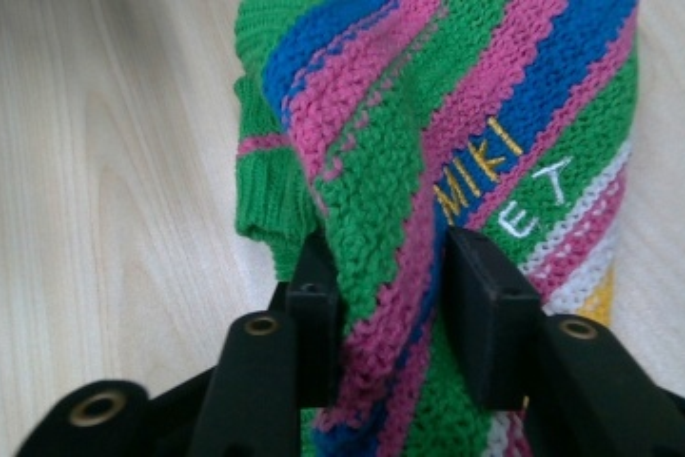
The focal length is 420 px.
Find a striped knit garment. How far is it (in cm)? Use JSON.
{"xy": [438, 109], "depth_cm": 10.9}
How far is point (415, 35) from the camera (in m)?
0.114
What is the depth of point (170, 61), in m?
0.173
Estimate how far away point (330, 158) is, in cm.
8.0
